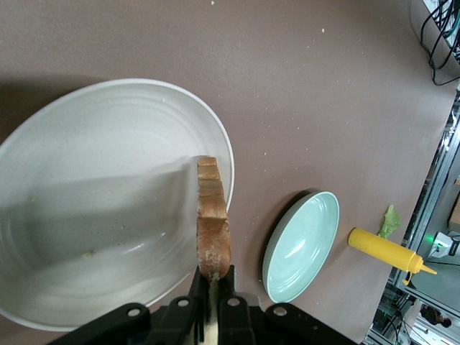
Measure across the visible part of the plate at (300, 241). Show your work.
True span ≈ 19.6 cm
Edges: (272, 299), (326, 192)
Span in pixels = √((326 − 272)² + (299 − 192)²) = 120 px
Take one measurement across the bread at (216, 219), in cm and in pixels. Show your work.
True span ≈ 1.6 cm
Edges: (198, 219), (227, 219)
Span in pixels = 227 − 198 = 29 px
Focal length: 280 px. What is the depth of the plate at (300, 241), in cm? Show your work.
Depth = focal length × true span ÷ span in pixels = 280 × 19.6 ÷ 120 = 45.7 cm
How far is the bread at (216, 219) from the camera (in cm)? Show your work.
Depth = focal length × true span ÷ span in pixels = 280 × 1.6 ÷ 29 = 15.4 cm
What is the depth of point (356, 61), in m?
0.450
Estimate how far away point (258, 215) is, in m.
0.387
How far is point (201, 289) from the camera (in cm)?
13.3
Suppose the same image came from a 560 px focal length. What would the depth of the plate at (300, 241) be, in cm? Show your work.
Depth = focal length × true span ÷ span in pixels = 560 × 19.6 ÷ 120 = 91.5 cm
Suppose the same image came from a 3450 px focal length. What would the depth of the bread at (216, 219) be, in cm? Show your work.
Depth = focal length × true span ÷ span in pixels = 3450 × 1.6 ÷ 29 = 190.3 cm
